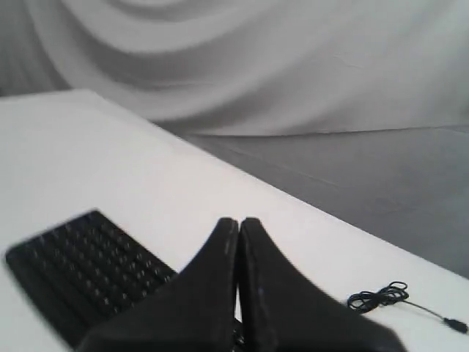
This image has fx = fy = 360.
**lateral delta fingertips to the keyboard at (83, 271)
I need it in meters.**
Left 0.196 m.

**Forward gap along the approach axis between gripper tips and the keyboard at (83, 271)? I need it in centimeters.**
30.1 cm.

